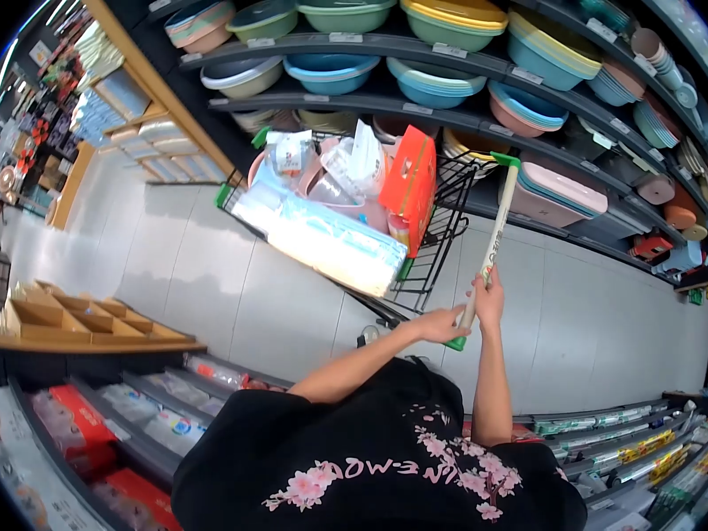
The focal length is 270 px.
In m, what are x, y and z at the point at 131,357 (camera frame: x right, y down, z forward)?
(-1.075, 0.431, 0.932)

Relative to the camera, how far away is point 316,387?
1.287 feet

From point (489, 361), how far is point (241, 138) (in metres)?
1.49

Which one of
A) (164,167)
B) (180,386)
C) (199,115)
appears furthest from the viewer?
(164,167)

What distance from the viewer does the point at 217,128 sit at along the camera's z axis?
116.8cm

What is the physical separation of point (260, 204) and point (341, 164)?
0.25 meters

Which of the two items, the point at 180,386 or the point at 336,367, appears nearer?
the point at 336,367

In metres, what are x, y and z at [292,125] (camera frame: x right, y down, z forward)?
(-0.322, -0.718, 1.249)

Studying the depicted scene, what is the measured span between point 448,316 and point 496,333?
0.10 meters

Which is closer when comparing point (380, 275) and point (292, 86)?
point (380, 275)

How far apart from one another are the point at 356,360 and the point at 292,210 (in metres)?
0.40

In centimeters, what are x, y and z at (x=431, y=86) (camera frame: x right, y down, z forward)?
(25.1, -60.2, 74.6)

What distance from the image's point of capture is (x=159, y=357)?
3.643 feet

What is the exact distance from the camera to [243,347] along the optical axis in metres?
1.39

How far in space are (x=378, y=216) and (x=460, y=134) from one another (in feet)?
2.41

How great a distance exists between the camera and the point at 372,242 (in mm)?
602

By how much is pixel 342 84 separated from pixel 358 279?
760 mm

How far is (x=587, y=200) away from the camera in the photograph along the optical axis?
37.82 inches

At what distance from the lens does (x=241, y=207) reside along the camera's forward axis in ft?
2.44

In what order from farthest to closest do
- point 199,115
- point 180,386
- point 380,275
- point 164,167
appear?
point 164,167, point 199,115, point 180,386, point 380,275

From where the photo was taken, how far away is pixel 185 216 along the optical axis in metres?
1.65

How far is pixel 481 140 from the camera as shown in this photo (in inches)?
40.73

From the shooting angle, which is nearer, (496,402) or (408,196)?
(496,402)
